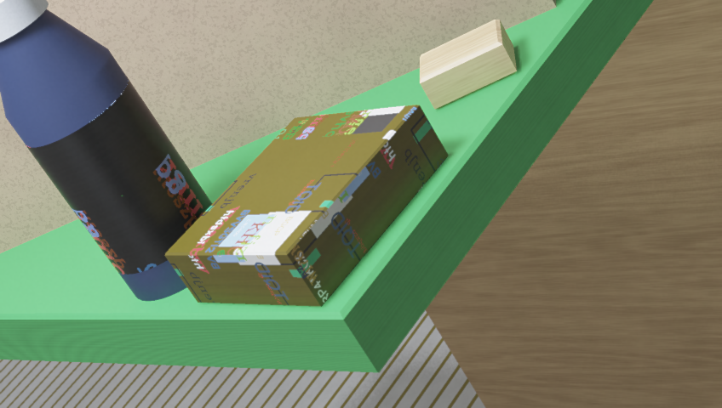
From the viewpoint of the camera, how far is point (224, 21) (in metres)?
0.673

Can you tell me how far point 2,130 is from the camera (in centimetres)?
71.4

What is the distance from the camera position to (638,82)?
130.6cm

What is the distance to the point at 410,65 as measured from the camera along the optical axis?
67.5 centimetres

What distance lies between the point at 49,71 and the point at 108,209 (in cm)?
6.0

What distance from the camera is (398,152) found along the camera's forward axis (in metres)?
0.567

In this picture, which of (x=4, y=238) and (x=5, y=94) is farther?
(x=4, y=238)

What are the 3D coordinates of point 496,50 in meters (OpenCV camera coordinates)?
(0.056, -0.063, 0.612)

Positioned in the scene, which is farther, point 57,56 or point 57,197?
point 57,197

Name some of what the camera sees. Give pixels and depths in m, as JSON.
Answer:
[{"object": "box", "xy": [308, 207], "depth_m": 0.548}]

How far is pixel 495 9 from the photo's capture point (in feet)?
2.156

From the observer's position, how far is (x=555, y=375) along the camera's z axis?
1660 mm

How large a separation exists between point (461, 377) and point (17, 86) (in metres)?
1.413

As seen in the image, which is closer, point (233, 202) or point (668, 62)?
point (233, 202)

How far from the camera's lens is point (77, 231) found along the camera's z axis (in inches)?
28.50

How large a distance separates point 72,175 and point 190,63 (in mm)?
119

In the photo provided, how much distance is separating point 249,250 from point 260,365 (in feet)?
0.196

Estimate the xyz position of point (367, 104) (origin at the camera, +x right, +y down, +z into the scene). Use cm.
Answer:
(0.3, -4.5, 67.1)
